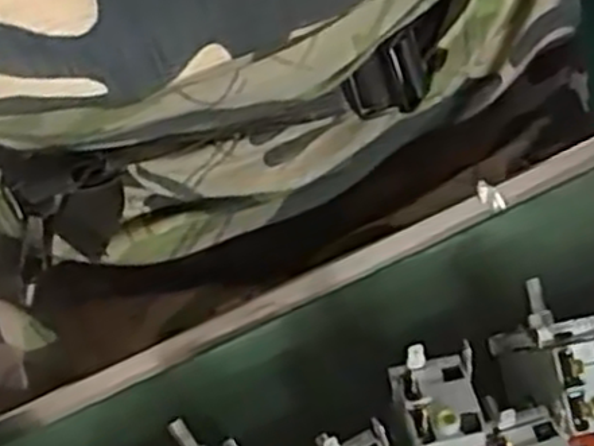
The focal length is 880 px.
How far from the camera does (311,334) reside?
1.119 ft

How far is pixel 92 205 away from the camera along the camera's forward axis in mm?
379

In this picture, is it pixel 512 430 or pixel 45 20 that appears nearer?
pixel 45 20

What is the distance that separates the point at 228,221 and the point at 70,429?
0.108 metres

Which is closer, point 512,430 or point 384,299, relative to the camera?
point 512,430

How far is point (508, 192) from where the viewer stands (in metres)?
0.353

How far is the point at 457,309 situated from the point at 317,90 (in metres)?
0.099

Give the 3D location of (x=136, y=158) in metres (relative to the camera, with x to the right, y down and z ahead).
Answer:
(-0.063, -0.025, 0.348)

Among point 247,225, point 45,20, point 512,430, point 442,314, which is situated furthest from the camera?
point 247,225

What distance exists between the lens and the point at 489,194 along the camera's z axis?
1.155 feet

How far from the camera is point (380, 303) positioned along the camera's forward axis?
0.340 meters

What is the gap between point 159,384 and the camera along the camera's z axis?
33.8 centimetres

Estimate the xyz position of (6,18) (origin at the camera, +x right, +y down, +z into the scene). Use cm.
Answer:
(-7.3, -5.1, 22.6)

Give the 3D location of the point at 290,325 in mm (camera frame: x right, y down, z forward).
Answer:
(-3, 40, 341)

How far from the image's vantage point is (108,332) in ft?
1.254

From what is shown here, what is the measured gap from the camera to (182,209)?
37.7cm

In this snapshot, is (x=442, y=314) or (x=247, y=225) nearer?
(x=442, y=314)

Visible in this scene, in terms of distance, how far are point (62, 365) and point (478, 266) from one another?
18.2 centimetres

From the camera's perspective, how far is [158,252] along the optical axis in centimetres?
38.3

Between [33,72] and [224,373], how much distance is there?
0.144 meters

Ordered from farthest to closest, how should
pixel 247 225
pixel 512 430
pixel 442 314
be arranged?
pixel 247 225 > pixel 442 314 > pixel 512 430

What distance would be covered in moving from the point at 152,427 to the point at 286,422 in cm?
5.3

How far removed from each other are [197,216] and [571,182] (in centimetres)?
15.3
